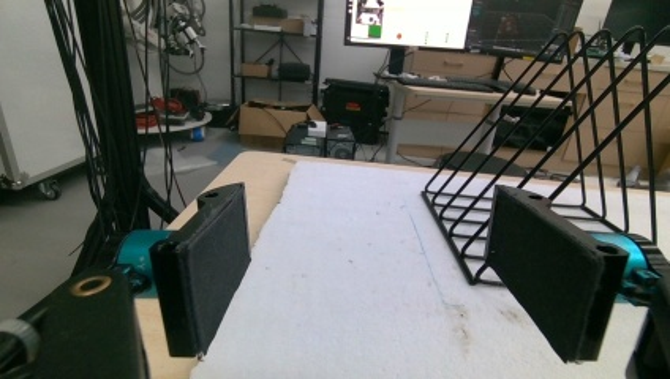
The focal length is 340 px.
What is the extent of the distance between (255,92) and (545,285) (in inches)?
134.14

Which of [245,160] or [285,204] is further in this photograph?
[245,160]

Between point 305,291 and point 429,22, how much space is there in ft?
5.727

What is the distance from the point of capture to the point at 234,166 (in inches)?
18.56

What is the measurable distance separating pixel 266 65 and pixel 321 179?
2849 mm

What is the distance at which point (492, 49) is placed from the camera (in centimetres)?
181.6

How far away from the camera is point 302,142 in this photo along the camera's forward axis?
156.4 centimetres

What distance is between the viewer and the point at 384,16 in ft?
5.320

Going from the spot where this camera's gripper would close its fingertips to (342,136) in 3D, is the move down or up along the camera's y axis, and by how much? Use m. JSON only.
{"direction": "up", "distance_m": 0.283}

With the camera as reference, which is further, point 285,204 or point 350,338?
point 285,204

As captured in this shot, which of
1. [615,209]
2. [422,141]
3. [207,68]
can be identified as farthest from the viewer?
[207,68]

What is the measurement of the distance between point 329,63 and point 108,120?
7.774ft

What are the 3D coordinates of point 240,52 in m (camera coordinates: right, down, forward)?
(-0.863, -1.245, 3.121)

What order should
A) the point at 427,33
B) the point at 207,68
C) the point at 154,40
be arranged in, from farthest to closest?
the point at 207,68
the point at 154,40
the point at 427,33

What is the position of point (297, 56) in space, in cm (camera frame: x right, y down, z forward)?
(-34.5, -122.2, 314.0)

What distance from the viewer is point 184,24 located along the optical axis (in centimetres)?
252.9

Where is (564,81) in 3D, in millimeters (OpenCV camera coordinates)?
(1656, -779, 2454)

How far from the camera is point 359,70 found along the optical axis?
3.115 metres

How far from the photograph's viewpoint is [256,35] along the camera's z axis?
10.156ft

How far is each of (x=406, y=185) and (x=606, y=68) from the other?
2.886m

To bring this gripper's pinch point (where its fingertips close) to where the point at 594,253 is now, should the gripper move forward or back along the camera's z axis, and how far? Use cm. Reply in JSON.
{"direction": "back", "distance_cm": 4.7}

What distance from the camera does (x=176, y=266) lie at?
67mm

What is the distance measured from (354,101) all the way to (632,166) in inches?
89.87

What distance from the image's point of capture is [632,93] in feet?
8.258

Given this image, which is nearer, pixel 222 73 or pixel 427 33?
pixel 427 33

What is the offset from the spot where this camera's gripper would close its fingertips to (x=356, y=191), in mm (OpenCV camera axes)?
(14, -4, 268)

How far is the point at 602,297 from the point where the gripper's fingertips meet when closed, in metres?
0.065
